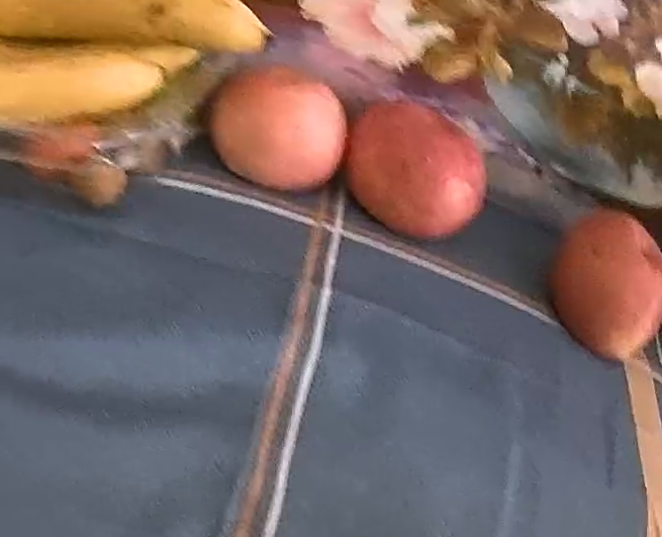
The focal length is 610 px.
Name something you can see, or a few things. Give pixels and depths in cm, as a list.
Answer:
- blue plaid tablecloth (48, 459): 19.8 cm

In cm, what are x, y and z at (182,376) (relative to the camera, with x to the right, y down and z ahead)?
(-6.0, 4.4, 23.9)

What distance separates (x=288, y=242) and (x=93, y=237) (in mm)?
96

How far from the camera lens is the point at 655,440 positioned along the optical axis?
31.3 cm

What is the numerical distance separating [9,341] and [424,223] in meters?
0.22

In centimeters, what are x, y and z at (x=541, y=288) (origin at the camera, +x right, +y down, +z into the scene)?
(13.0, 0.4, 36.1)

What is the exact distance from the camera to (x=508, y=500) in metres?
0.25

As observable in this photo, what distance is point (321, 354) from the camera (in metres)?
0.27

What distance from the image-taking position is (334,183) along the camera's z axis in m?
0.36

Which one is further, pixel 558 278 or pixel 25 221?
pixel 558 278

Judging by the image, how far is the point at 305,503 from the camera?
220mm

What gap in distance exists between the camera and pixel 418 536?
22.6 centimetres

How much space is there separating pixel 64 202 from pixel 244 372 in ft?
0.43

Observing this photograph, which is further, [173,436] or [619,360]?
[619,360]

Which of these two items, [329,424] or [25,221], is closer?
[329,424]

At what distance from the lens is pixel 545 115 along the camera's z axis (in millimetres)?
365

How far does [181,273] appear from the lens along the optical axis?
275 millimetres

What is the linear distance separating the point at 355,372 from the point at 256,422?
0.05 m
